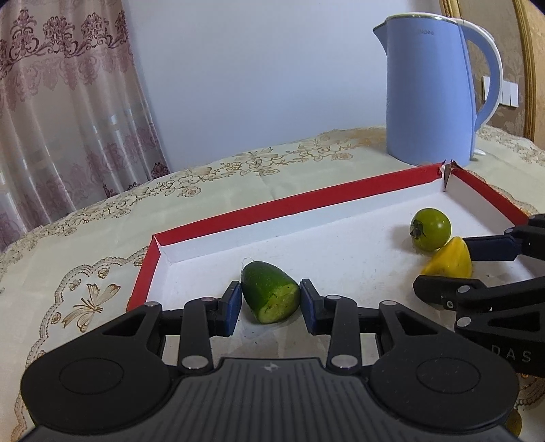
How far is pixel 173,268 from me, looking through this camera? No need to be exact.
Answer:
About 23 centimetres
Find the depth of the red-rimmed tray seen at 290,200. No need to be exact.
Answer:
About 23 centimetres
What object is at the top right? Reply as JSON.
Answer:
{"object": "blue jug"}
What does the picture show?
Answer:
A black gripper holds a dark green, vegetable-like object over a white tray with a red rim.
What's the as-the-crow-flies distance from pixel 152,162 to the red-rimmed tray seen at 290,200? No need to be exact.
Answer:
About 112 centimetres
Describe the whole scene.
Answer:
A white tray with a red rim sits on a cream embroidered tablecloth, with a blue jug behind it and a lacy curtain at the left. Black gripper fingers hold a dark green object over the tray, while another black gripper at the right holds something yellow.
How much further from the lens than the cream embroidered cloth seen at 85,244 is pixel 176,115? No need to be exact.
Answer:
About 71 centimetres
